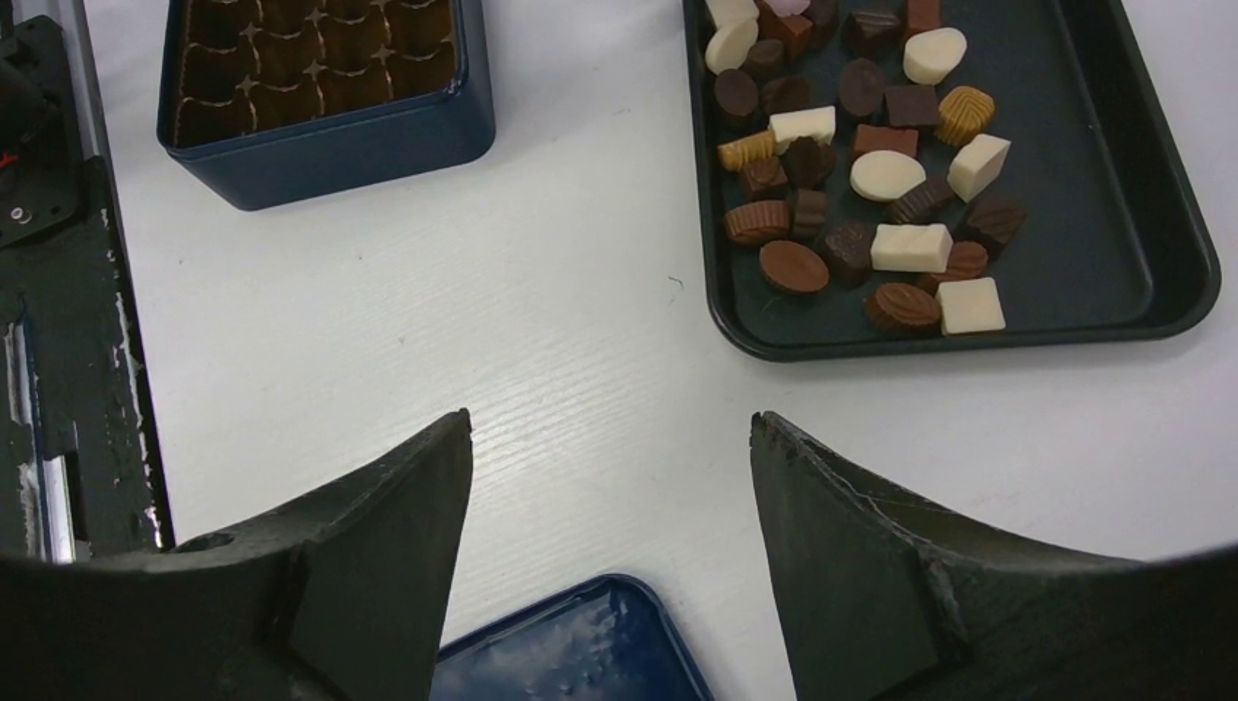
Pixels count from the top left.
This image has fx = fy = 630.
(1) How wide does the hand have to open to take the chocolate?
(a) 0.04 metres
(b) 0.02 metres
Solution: a
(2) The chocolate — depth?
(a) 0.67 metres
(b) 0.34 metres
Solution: b
